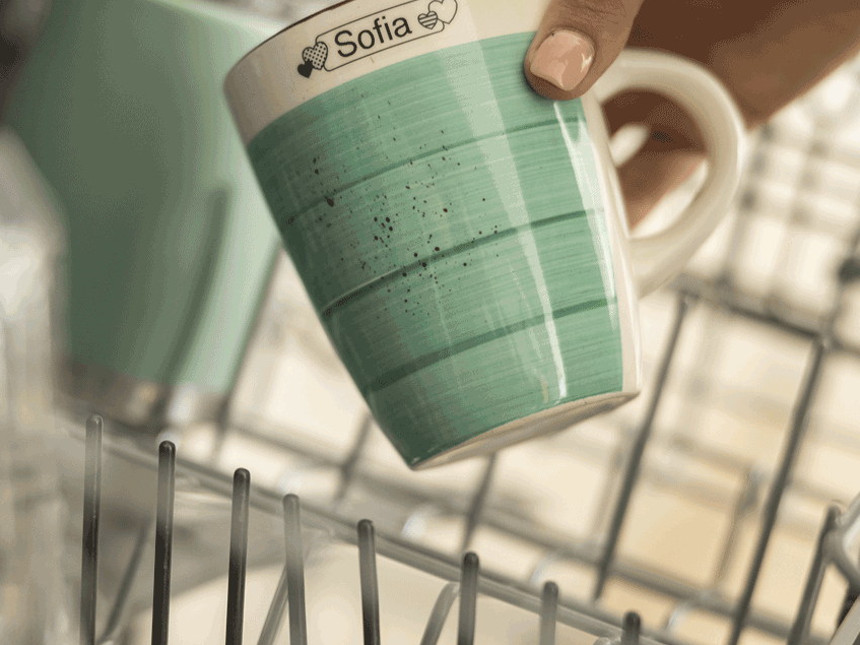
Do you know how wide the mug handle is?
3.5 cm
How wide does the green ceramic mug located at (465, 205) measure?
9.5 cm
